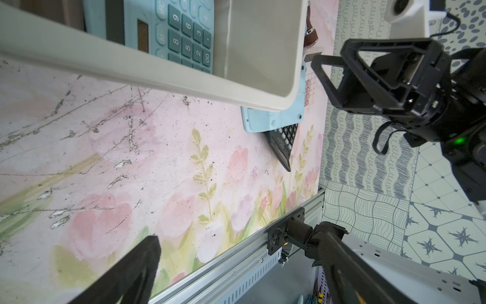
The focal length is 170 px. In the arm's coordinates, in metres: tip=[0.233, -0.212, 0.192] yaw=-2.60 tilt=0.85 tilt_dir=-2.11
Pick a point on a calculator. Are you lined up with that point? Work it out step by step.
Calculator: pixel (167, 29)
Going straight down, the gripper lands at: (141, 179)
Gap right in the picture: about 0.017 m
Gap up in the picture: about 0.154 m
Picture right, in the arm's axes = (cos(yaw), sin(yaw)) = (cos(-2.60), sin(-2.60)) = (-0.857, -0.516)
Picture up, in the arm's axes = (-sin(yaw), cos(yaw)) = (0.516, -0.857)
Move = gap right * picture right + gap up * picture up = 0.017 * (-0.857, -0.516) + 0.154 * (0.516, -0.857) = (0.065, -0.141) m
Target = tip + move = (0.233, -0.212) + (0.065, -0.141) = (0.298, -0.353) m
Length of the move = sqrt(0.065^2 + (-0.141)^2) = 0.155 m
Lined up (within 0.02 m)? 0.155 >= 0.02, so no
